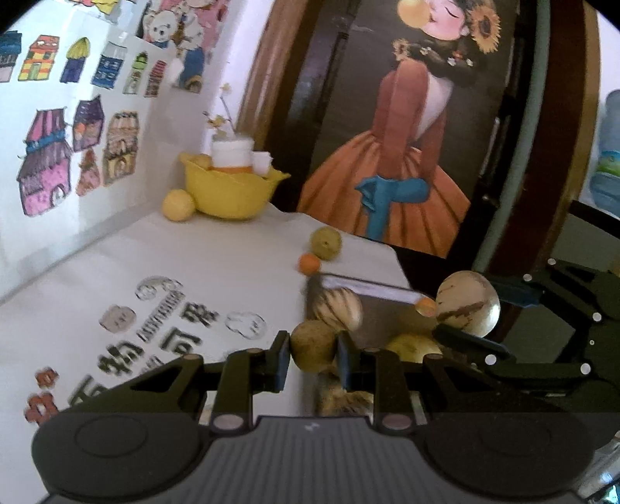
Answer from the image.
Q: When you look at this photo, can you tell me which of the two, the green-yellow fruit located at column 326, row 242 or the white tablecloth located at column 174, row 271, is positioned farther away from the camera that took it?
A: green-yellow fruit
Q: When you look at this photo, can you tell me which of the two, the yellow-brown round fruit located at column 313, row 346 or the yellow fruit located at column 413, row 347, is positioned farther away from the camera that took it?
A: yellow fruit
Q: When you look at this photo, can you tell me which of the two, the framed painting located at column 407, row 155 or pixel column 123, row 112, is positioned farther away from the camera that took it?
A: framed painting located at column 407, row 155
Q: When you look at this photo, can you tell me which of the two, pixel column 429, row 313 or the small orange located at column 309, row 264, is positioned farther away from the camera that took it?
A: small orange located at column 309, row 264
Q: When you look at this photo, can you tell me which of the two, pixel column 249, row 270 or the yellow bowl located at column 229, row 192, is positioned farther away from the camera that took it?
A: yellow bowl located at column 229, row 192
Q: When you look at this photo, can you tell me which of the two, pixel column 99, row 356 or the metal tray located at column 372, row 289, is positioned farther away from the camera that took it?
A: metal tray located at column 372, row 289
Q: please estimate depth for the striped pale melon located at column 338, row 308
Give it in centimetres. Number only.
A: 29.1
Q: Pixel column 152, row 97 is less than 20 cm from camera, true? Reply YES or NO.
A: NO.
